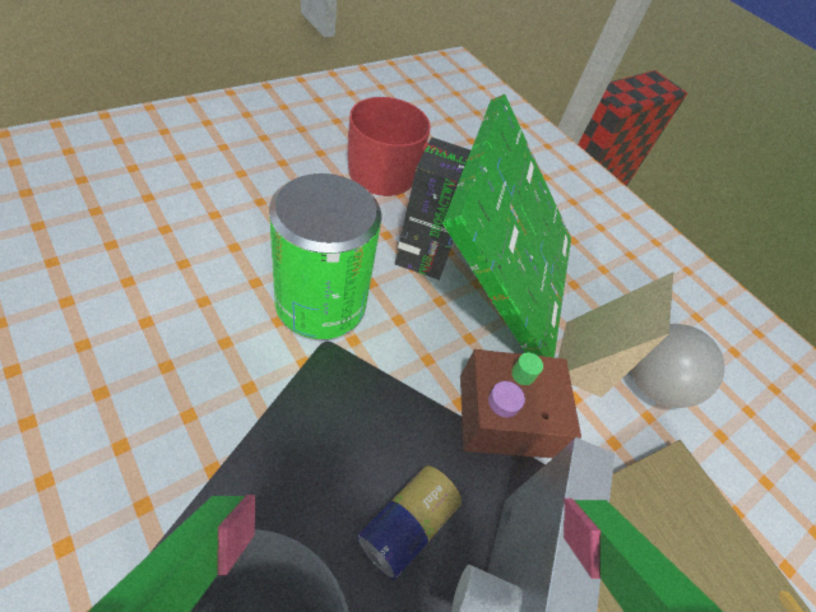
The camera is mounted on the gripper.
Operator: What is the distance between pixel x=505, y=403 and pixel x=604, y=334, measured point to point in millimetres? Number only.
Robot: 116
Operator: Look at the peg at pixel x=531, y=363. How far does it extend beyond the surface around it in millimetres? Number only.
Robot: 16
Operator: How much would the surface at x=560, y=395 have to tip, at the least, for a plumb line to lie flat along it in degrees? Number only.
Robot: 90
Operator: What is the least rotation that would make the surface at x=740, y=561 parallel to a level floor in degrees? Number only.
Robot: 0
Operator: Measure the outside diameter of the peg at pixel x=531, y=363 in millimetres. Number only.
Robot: 17
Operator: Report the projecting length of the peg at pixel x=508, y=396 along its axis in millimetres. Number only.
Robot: 9
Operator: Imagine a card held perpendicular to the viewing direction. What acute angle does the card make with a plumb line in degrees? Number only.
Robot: 52
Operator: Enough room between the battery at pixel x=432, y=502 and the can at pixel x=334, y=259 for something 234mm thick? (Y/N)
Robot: N
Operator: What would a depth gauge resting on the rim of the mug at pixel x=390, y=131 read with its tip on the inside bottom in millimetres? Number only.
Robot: 62
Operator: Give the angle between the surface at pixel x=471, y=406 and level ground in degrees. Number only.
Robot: 90
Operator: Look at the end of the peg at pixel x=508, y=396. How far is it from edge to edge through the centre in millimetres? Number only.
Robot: 22
